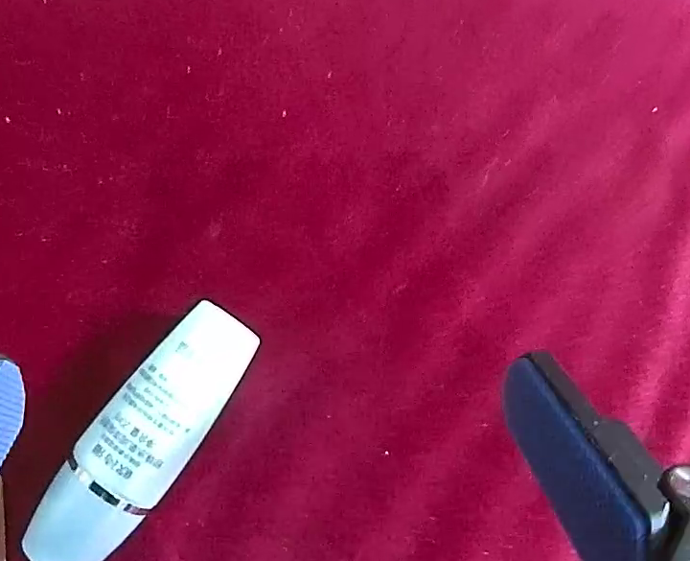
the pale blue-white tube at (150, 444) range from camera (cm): 14.0
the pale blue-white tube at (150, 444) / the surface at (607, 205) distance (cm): 15.4
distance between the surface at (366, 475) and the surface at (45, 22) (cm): 20.7
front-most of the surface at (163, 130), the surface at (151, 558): surface at (151, 558)
